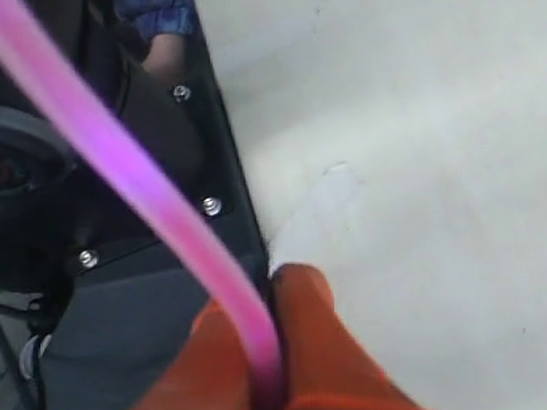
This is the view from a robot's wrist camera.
Measured in 3D, the distance from the spot at <68, 213> to the spot at <528, 361> is 0.209 m.
Of the spot at <159, 391> and the spot at <115, 105>, the more distant from the viewpoint is the spot at <115, 105>.
In the real scene, the spot at <240, 119> and the spot at <486, 269> are separated by 0.151 m, point to point.
